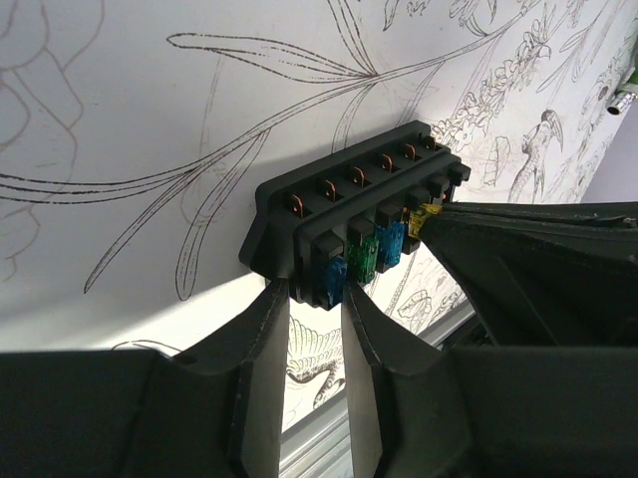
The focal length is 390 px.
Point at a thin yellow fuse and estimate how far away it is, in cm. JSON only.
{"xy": [420, 214], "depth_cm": 15.6}
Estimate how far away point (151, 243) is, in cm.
11.9
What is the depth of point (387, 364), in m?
0.068
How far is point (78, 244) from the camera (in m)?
0.104
